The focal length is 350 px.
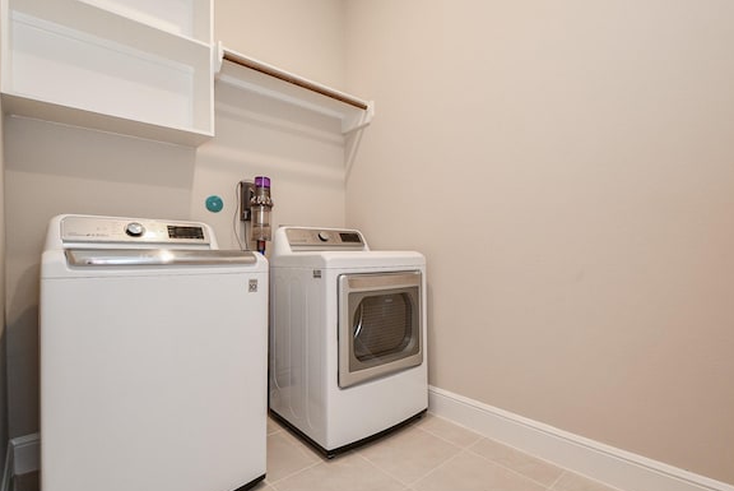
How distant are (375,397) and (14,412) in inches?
55.6

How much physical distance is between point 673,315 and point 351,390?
3.94 ft

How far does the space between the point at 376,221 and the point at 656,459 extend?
66.3 inches

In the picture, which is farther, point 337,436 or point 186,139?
point 186,139

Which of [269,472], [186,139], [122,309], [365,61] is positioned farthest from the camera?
[365,61]

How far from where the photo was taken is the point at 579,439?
132 cm

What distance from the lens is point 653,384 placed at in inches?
45.9

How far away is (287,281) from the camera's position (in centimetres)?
170

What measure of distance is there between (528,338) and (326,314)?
0.87 m

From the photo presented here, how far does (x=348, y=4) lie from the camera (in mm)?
2515

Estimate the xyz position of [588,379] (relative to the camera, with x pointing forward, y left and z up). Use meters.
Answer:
(1.32, -0.85, -0.52)

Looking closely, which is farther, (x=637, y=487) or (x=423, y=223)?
(x=423, y=223)

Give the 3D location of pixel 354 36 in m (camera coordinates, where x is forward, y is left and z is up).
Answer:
(2.45, 0.08, 1.43)

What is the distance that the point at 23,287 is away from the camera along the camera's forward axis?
1.45 meters

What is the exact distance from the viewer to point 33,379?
1.46 metres

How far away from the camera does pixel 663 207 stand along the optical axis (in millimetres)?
1155

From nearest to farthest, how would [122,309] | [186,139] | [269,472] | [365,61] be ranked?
[122,309] < [269,472] < [186,139] < [365,61]

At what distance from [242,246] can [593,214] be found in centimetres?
173

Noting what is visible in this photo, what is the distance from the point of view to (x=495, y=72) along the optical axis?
163 centimetres

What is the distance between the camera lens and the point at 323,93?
2.08 m

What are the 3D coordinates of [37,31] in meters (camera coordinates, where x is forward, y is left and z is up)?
(1.48, 1.30, 0.85)

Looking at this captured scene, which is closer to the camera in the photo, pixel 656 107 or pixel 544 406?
pixel 656 107

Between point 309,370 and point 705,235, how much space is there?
1509 mm
